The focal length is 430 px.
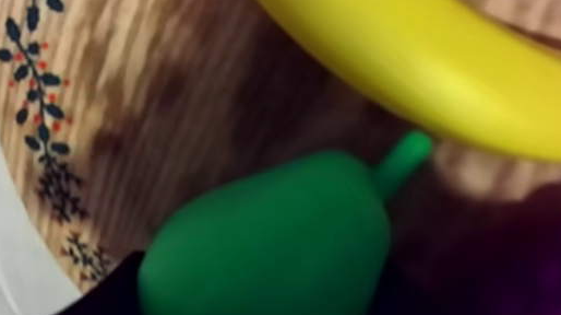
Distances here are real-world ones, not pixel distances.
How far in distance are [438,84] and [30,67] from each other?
125 millimetres

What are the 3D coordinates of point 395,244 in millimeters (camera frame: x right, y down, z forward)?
(39, 29, 139)

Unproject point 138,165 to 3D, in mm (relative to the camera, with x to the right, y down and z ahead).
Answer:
(-48, 3, 138)

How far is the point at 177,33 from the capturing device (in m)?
0.12

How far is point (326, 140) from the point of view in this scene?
12.8cm

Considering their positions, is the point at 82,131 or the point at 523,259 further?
the point at 82,131

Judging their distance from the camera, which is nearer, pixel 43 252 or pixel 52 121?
pixel 52 121

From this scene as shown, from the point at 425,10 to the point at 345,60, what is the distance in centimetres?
1.9

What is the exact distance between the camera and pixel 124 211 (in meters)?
0.14

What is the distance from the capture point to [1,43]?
120 millimetres

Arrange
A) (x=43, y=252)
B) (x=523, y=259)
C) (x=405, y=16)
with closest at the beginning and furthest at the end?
(x=405, y=16), (x=523, y=259), (x=43, y=252)

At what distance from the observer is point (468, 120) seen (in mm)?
83

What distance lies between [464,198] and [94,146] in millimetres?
124

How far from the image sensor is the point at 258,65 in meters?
0.12

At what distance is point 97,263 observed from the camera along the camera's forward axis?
0.502 feet

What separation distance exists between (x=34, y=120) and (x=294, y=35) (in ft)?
0.33

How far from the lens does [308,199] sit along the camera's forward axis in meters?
0.10

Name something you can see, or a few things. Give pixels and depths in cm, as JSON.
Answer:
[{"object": "banana", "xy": [415, 49], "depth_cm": 7.9}]
